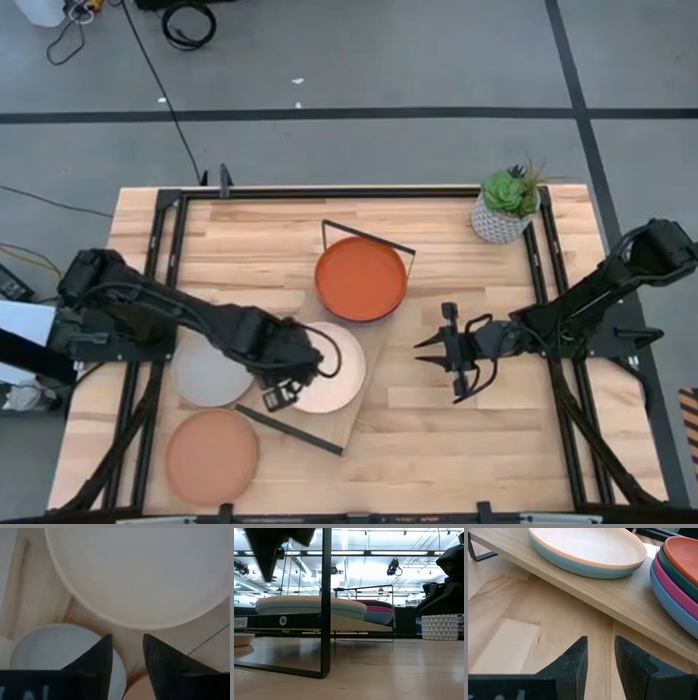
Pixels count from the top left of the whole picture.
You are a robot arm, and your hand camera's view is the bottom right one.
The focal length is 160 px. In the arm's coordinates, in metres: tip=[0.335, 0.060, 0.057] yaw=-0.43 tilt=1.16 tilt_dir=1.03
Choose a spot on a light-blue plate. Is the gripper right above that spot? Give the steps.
Light-blue plate: at (579, 567)
Where the gripper would land: (581, 682)
Error right in the picture ≈ -0.022 m
Error up in the picture ≈ 0.110 m
Picture right, in the arm's axes = (cos(yaw), sin(yaw)) = (cos(-0.43), sin(-0.43)) = (0.909, -0.417)
Picture up, in the arm's axes = (-sin(yaw), cos(yaw)) = (0.417, 0.909)
Move = error right × picture right + error up × picture up = -0.022 × (0.909, -0.417) + 0.110 × (0.417, 0.909) = (0.026, 0.109) m
Target = tip + move = (0.335, 0.060) + (0.026, 0.109) = (0.361, 0.169) m
Distance to move = √(0.026² + 0.109²) = 0.112 m
Lined up (within 0.02 m)? 0.112 ≥ 0.02, so no
